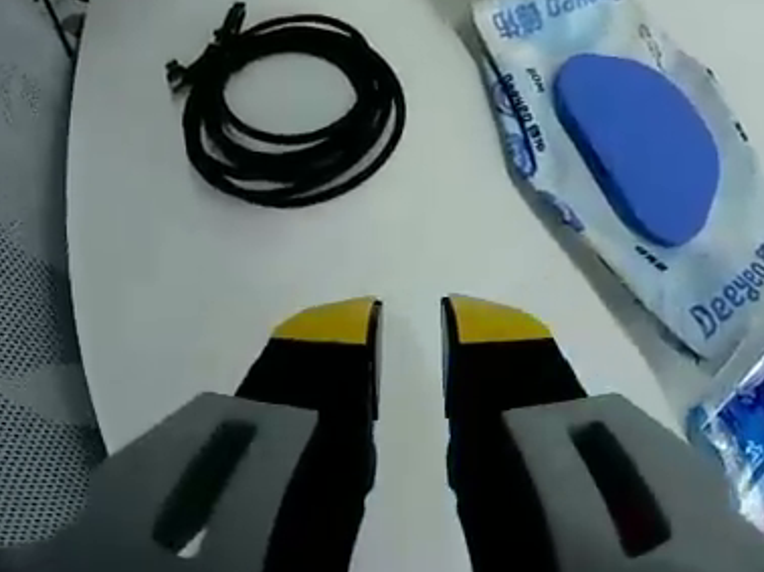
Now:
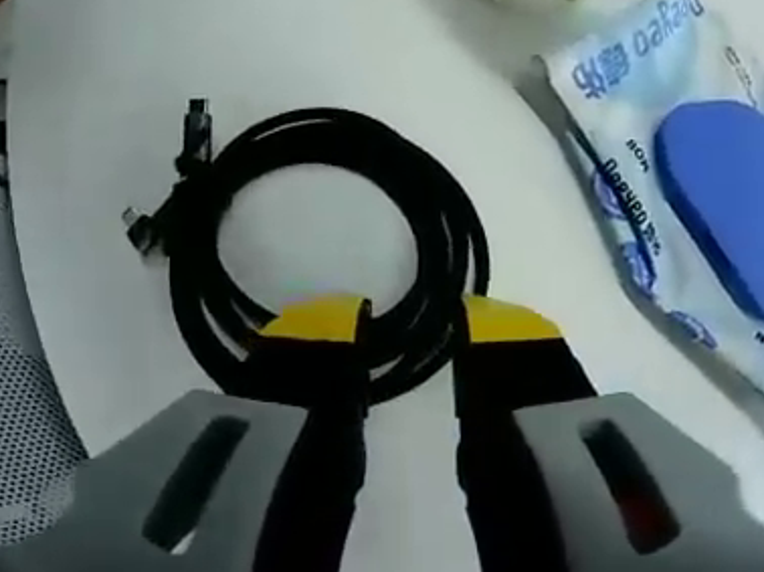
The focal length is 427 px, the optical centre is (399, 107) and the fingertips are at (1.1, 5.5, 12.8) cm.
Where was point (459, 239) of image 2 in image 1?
[386, 101]
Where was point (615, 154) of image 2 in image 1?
[514, 72]
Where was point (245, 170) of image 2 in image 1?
[256, 47]
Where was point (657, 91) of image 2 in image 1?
[564, 43]
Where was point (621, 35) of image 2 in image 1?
out of view
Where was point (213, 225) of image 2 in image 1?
[226, 75]
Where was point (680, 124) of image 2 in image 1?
[578, 66]
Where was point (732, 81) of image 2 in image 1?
[641, 49]
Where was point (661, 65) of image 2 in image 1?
[572, 26]
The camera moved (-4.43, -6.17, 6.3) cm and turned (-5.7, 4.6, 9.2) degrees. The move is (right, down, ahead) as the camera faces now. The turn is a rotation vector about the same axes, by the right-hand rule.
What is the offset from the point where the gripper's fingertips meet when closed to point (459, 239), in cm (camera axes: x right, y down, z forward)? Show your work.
Same point in image 1: (386, 101)
Lens distortion: small
Without the rotation = (386, 101) rotated by (5.7, -4.6, -9.2) degrees = (347, 63)
Parallax in y = 63 - 239 = -176 px
Pixels from centre = 63 - 107 = -44 px
Depth = (focal length * move down - pixels from centre * move ahead) / parallax = (427 * (-6.17) - (-44) * 6.3) / (-176) = (-2634.59 - (-277.2)) / (-176) = -2357.39 / (-176) = 13.4 cm
Right of the camera ≈ 2.0 cm
Down from the camera ≈ 4.3 cm
From the fingertips = (right, down, depth) - fingertips = (2.0, 4.3, 13.4) - (1.1, 5.5, 12.8) = (0.9, -1.2, 0.6) cm
Between the fingers? maybe
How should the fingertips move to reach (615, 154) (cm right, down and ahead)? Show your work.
Same point in image 1: (514, 72)
Lens distortion: too large to triangulate
Depth by eye ≈ 14.2 cm
Right of the camera ≈ 7.9 cm
Down from the camera ≈ 1.7 cm
From the fingertips = (right, down, depth) - fingertips = (7.9, 1.7, 14.2) - (1.1, 5.5, 12.8) = (6.8, -3.8, 1.4) cm
Between the fingers? no
